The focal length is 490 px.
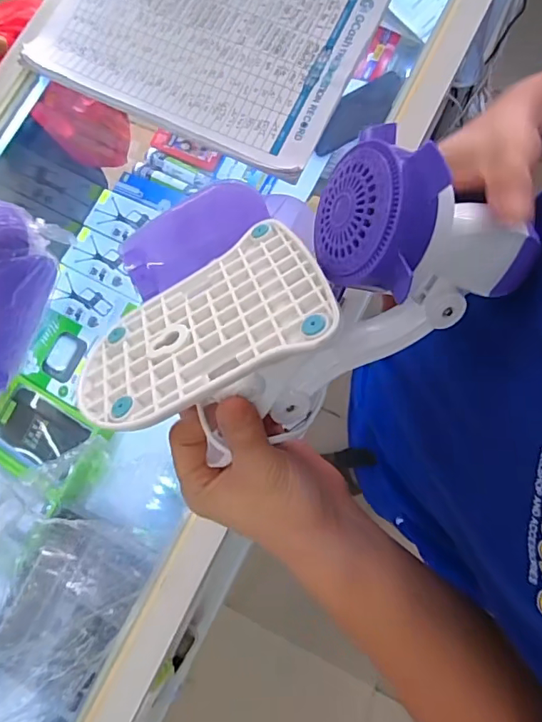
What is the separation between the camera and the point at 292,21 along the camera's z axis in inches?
16.89

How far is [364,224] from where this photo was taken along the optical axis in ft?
0.729

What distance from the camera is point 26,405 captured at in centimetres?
70.6

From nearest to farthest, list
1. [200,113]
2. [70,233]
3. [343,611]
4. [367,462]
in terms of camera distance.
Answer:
1. [343,611]
2. [200,113]
3. [367,462]
4. [70,233]

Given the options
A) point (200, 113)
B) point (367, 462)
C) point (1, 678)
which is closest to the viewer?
point (200, 113)

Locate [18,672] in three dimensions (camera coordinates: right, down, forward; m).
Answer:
(-0.282, 0.344, 0.627)

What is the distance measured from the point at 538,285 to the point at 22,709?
68.3 cm

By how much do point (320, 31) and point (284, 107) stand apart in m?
0.086

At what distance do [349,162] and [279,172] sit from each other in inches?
7.48

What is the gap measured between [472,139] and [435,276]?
0.088m

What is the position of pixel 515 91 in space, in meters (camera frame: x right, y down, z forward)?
(0.164, -0.180, 0.300)

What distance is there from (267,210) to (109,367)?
0.206 meters

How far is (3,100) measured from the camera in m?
0.467

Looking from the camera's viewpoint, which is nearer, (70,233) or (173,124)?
(173,124)

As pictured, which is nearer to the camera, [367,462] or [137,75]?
[137,75]

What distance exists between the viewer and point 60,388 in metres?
0.691

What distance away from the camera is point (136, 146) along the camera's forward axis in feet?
2.395

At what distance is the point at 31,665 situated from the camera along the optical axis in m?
0.632

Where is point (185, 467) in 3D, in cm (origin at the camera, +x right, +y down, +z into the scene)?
(-4.9, 6.0, 30.8)

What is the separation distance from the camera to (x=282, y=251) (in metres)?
0.269

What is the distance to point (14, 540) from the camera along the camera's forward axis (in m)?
0.665

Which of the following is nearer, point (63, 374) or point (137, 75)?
point (137, 75)

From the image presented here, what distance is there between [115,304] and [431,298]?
1.568ft
